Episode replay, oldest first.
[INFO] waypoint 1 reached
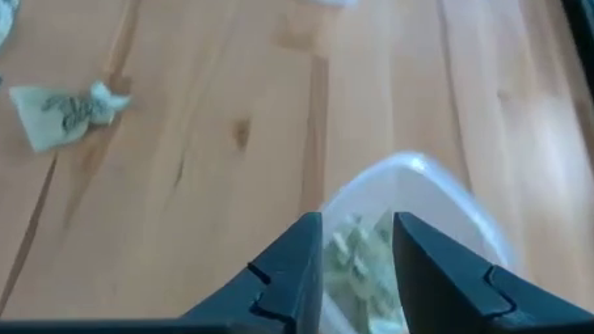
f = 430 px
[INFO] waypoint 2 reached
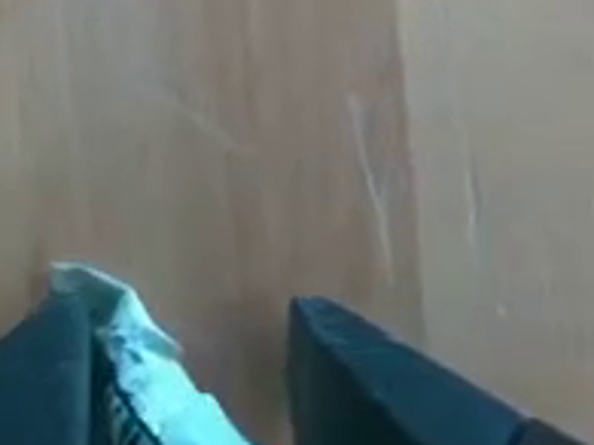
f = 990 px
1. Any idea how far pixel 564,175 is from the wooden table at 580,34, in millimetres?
16 mm
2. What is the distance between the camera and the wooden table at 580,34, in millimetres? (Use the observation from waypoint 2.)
115 mm
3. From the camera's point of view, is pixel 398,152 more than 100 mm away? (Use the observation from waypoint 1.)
Yep
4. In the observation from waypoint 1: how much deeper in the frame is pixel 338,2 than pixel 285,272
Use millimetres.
227 mm
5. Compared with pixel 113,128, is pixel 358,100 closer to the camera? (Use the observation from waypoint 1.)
Nope
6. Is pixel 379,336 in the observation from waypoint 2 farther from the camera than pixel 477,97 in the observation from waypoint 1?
Nope
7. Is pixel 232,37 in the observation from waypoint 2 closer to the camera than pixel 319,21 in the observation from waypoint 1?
Yep
